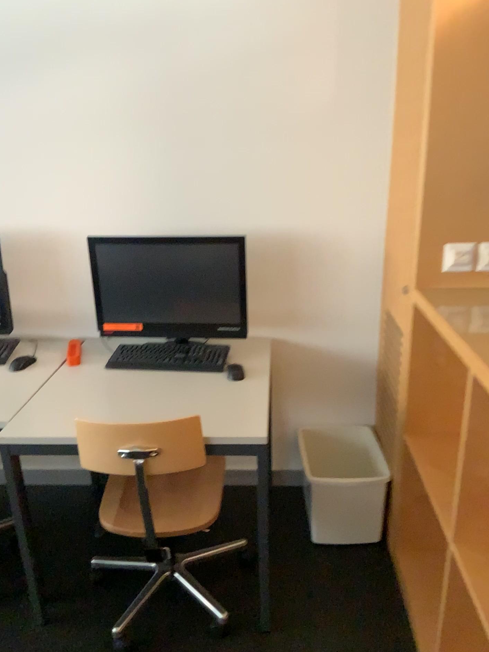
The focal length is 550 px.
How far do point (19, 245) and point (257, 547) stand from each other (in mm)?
1524

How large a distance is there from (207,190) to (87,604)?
157 centimetres

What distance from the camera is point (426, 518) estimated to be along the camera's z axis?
1.97 metres

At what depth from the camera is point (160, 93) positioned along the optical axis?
6.64 feet

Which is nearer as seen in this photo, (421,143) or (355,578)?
(421,143)

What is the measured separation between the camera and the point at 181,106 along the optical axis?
204 cm

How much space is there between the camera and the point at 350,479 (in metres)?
2.10

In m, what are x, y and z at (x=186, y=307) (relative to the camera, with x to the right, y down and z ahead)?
(-0.21, -0.07, 2.06)

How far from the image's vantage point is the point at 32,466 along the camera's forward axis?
8.56ft

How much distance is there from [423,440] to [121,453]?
979mm

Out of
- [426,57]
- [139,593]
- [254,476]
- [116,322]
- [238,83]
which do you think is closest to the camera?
[426,57]

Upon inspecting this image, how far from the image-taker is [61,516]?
2353 millimetres

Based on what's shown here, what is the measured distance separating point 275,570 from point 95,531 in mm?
747

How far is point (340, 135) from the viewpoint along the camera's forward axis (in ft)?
6.69

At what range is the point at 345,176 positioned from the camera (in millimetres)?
2096

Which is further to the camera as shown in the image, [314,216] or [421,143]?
[314,216]

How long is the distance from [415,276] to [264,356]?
61 cm

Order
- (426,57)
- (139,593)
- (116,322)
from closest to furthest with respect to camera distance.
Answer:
1. (426,57)
2. (139,593)
3. (116,322)

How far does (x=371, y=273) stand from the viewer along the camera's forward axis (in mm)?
2218

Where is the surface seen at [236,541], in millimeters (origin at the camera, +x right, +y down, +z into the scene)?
(-33, 847, 2188)

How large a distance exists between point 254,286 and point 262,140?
569mm

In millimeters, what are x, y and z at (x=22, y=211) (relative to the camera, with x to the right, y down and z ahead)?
(-892, -462, 2220)
